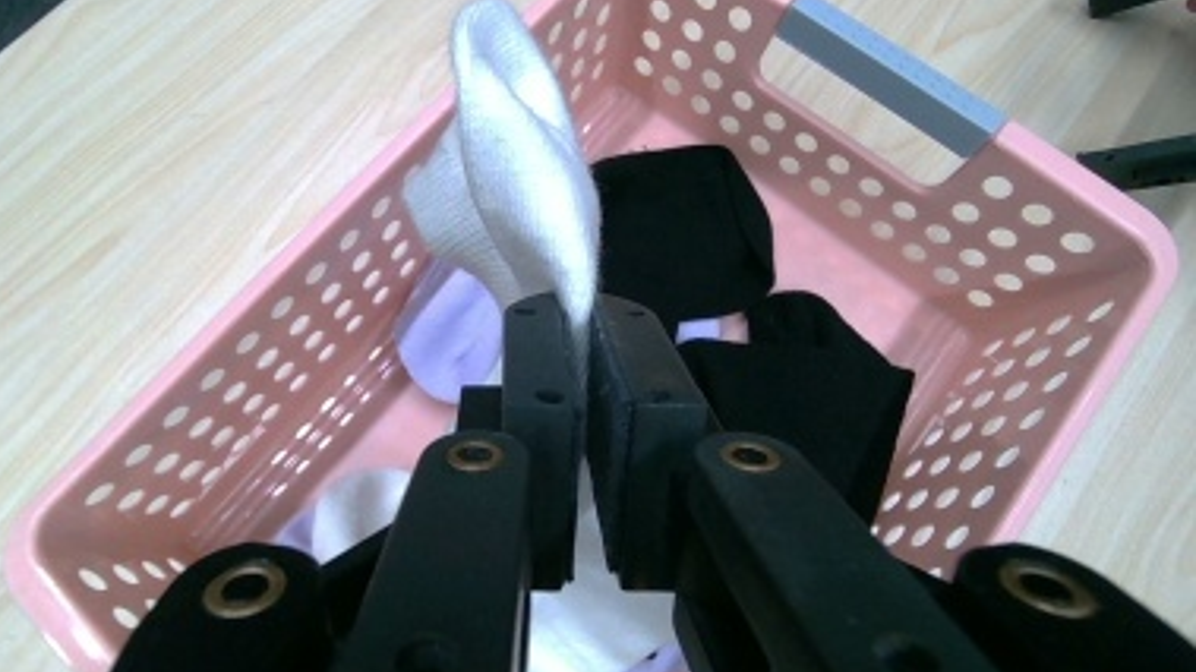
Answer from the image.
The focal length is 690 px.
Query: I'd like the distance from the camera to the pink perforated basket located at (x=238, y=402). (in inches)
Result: 9.0 in.
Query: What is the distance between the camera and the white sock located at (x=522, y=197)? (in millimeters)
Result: 114 mm.
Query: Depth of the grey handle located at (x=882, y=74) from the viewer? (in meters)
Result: 0.227 m.
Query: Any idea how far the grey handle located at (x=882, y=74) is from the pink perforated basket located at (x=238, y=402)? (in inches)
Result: 9.5 in.
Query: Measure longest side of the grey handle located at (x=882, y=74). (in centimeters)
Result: 7.8 cm.
